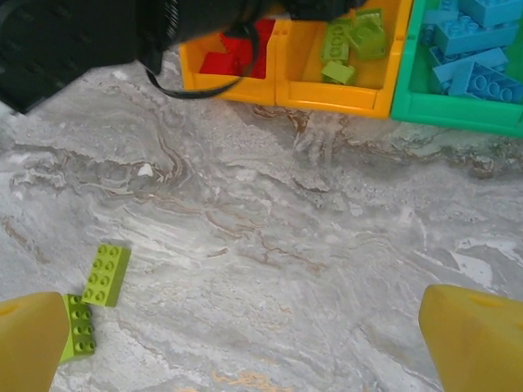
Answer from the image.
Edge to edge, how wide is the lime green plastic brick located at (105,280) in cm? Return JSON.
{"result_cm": 3.6}
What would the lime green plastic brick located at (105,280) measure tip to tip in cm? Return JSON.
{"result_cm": 6.2}
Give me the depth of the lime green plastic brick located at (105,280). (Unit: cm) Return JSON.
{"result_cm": 38.9}
